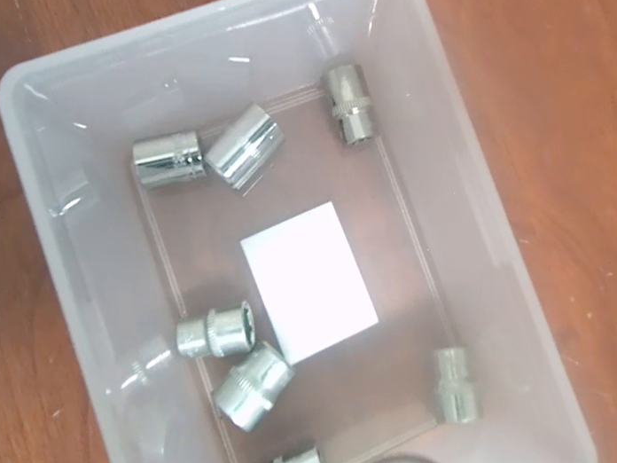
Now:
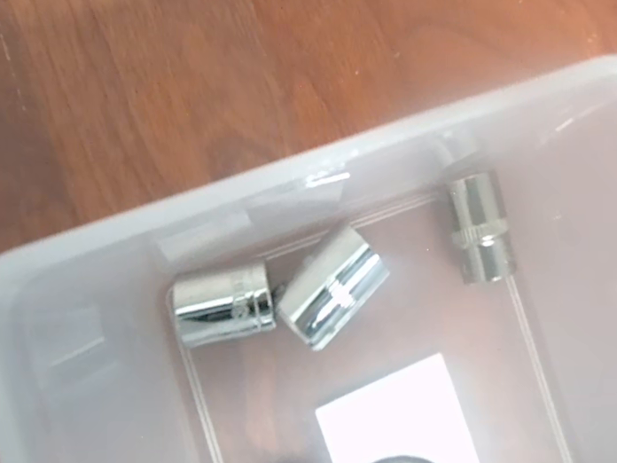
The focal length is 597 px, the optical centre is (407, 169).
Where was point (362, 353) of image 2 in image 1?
[273, 201]
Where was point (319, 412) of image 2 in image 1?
[244, 243]
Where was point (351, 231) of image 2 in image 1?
[257, 107]
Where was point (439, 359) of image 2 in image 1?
[330, 206]
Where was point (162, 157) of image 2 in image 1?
hidden
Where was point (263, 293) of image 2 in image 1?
[195, 150]
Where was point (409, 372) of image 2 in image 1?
[309, 215]
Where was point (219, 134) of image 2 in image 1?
hidden
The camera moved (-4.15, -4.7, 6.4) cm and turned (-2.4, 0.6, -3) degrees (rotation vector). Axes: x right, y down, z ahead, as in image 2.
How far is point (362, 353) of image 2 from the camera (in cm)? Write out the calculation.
In image 1: (273, 201)
Lens distortion: small, but non-square pixels can throw off triangulation
Estimated depth ≈ 16.1 cm
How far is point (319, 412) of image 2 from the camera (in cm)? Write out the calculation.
In image 1: (244, 243)
Lens distortion: small, but non-square pixels can throw off triangulation
Estimated depth ≈ 15.8 cm
